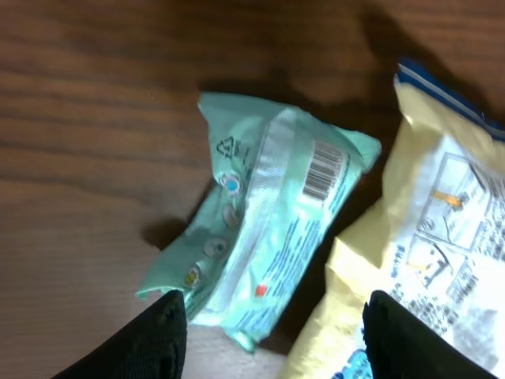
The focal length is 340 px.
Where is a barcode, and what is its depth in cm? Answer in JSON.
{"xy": [327, 156], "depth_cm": 14.2}
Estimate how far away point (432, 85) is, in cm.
12.7
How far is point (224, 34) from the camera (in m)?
0.154
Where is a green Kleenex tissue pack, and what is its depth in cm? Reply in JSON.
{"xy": [289, 162], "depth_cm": 13.8}
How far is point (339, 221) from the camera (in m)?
0.186
